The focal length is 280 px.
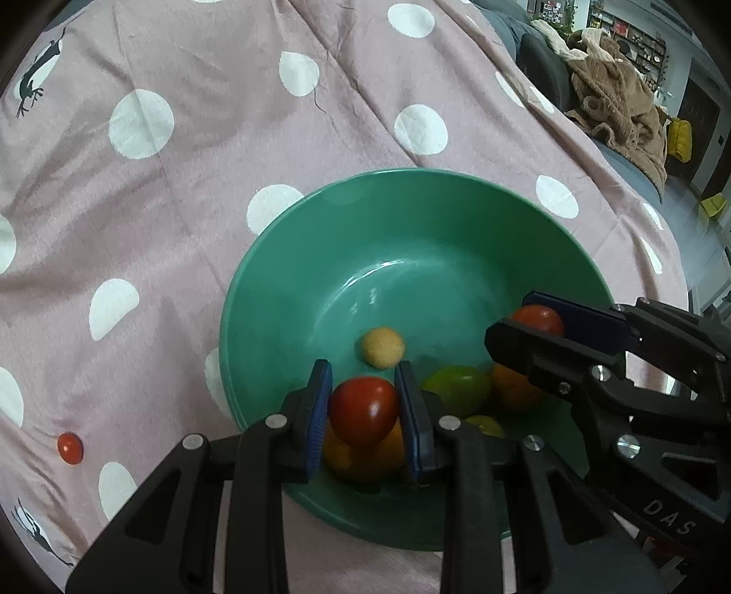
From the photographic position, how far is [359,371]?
0.18 metres

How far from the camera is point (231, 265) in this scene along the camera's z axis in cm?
23.7

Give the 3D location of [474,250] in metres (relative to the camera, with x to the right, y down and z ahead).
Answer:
(0.086, -0.039, 0.208)

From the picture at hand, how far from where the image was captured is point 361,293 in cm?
20.2

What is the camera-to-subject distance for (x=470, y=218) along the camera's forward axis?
190 mm

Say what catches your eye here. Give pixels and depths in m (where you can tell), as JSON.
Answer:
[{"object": "red tomato", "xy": [363, 410], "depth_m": 0.097}, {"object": "orange fruit", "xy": [361, 459], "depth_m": 0.116}, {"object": "pink cloth", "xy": [206, 160], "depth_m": 0.229}, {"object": "tiny red fruit", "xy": [70, 448]}, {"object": "small tan ball", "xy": [382, 347], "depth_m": 0.166}, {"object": "green bowl", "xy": [283, 293], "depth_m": 0.158}]

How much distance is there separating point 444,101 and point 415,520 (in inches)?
15.73

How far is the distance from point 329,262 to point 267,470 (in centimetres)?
14.6

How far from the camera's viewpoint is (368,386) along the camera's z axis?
0.339 ft

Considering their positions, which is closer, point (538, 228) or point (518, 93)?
point (538, 228)

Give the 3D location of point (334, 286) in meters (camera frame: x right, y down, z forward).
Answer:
(-0.021, -0.009, 0.194)

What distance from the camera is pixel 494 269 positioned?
8.00 inches

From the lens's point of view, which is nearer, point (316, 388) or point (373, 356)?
point (316, 388)

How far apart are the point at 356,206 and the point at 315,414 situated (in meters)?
0.14

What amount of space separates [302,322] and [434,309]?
0.10 metres

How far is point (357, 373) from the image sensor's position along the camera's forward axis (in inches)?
6.95

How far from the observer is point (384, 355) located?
0.17 metres

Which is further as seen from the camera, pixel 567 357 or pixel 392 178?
pixel 392 178
